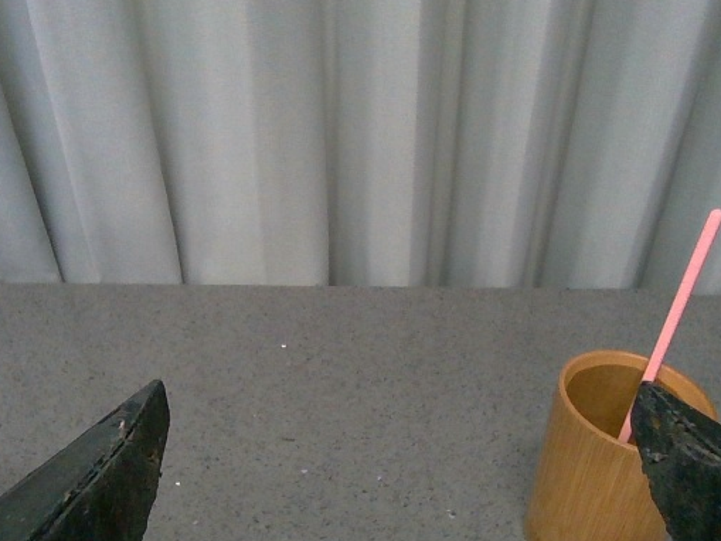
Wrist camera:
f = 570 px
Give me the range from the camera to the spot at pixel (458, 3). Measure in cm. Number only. 54.1
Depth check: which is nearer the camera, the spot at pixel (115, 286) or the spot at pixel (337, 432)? spot at pixel (337, 432)
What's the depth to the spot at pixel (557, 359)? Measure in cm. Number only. 54.5
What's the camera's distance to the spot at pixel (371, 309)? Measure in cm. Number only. 61.1
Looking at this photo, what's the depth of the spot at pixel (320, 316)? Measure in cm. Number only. 59.5
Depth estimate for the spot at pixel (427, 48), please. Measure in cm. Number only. 52.6
